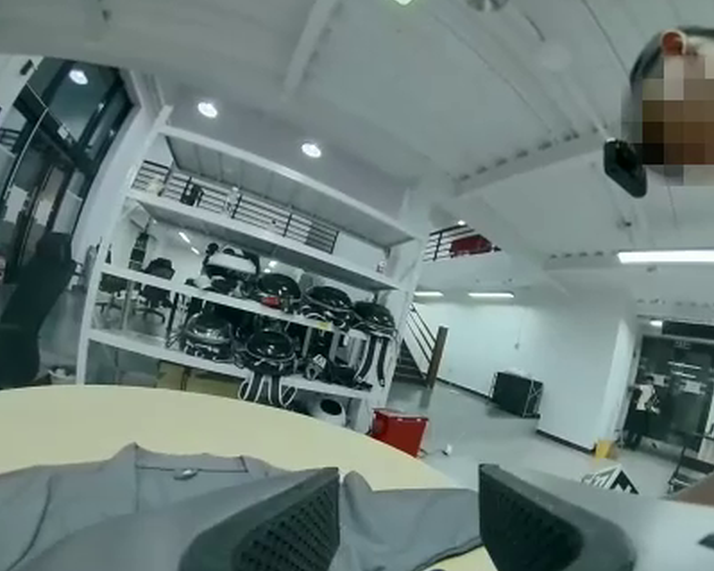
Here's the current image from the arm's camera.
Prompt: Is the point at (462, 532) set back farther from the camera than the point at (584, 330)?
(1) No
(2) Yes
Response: 1

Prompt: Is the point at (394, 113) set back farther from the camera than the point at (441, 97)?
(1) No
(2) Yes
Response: 2

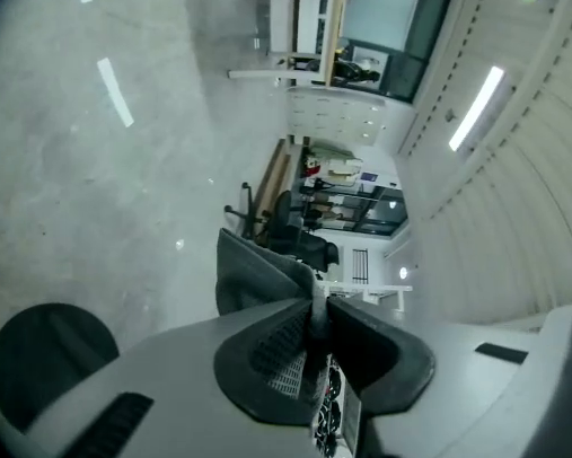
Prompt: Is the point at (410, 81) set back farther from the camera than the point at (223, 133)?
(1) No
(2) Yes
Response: 2

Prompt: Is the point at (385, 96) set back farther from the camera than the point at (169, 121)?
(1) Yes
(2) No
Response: 1

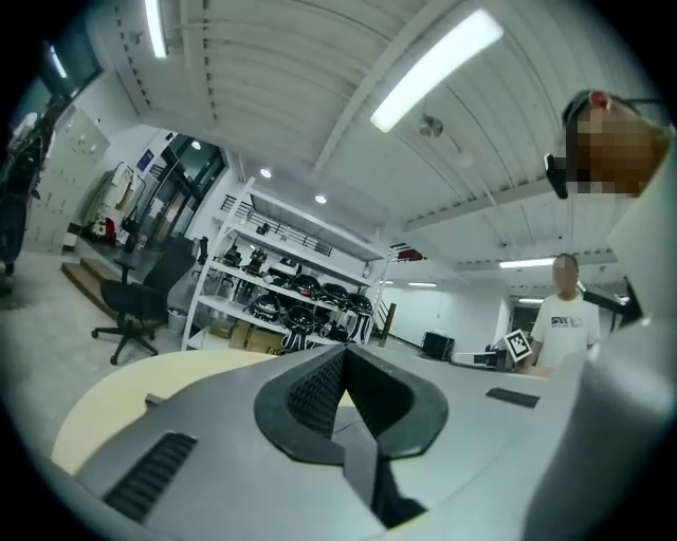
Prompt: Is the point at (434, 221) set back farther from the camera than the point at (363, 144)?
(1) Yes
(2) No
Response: 1

